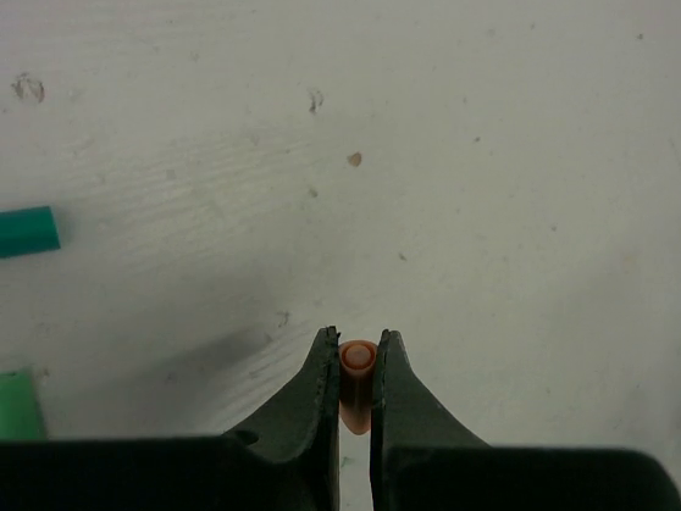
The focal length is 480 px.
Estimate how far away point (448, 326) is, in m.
0.227
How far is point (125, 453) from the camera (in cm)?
3.2
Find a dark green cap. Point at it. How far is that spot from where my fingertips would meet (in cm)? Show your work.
Where the fingertips would meet: pixel (371, 336), depth: about 14.8 cm
Dark green cap: pixel (28, 229), depth: about 12.8 cm
Forward = object depth - fingertip depth = 12.8 - 14.8 = -2.0 cm
Right of the fingertips: about -9.2 cm
Down from the fingertips: about -3.2 cm
Straight-line distance = sqrt(forward^2 + right^2 + down^2) = sqrt((-2.0)^2 + (-9.2)^2 + (-3.2)^2) = 9.9 cm
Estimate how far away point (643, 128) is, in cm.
32.5
